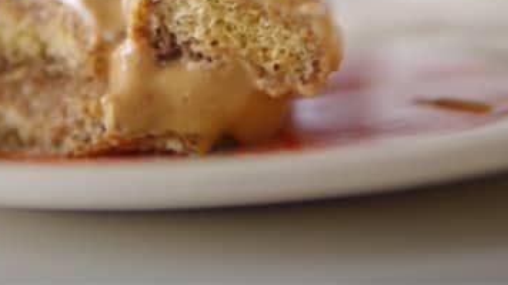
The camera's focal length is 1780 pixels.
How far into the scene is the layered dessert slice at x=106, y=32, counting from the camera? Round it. It's roughly 33 centimetres from the lens.
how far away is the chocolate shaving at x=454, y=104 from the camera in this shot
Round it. I'd say 33 centimetres.
